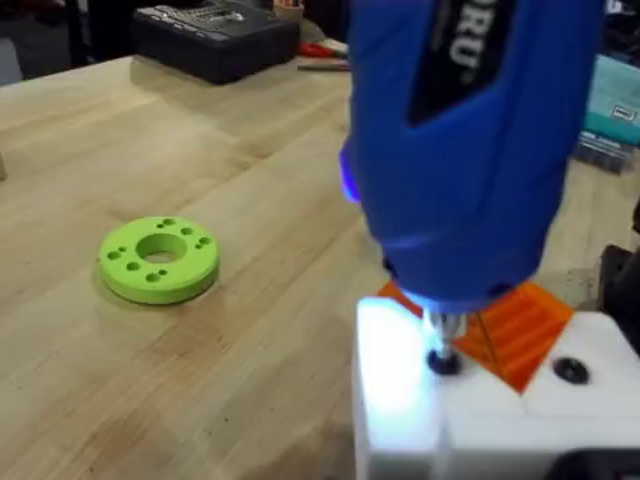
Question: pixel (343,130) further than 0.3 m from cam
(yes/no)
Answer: yes

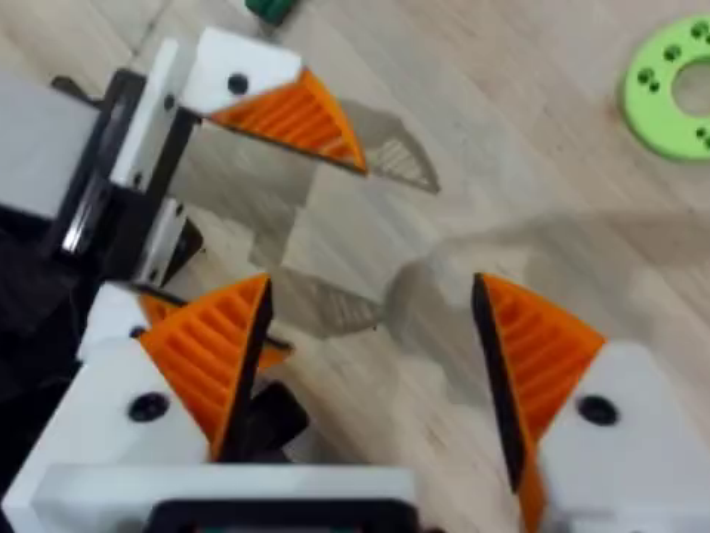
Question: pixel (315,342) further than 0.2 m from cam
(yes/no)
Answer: yes

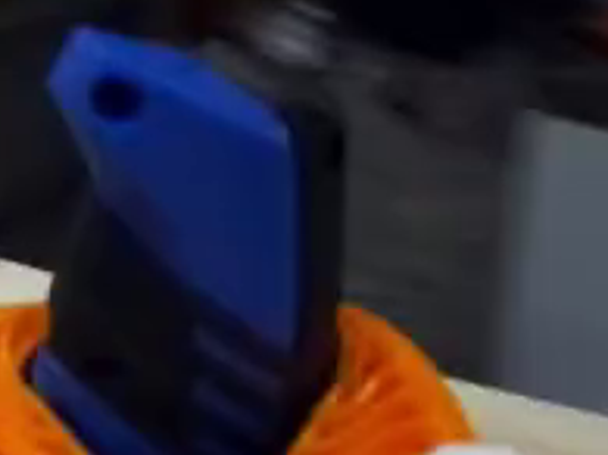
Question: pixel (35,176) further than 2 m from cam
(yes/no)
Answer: no

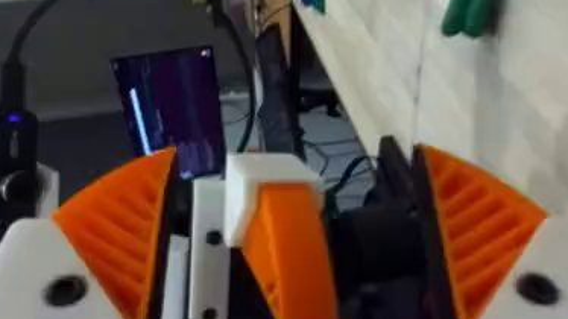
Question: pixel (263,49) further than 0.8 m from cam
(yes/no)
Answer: yes

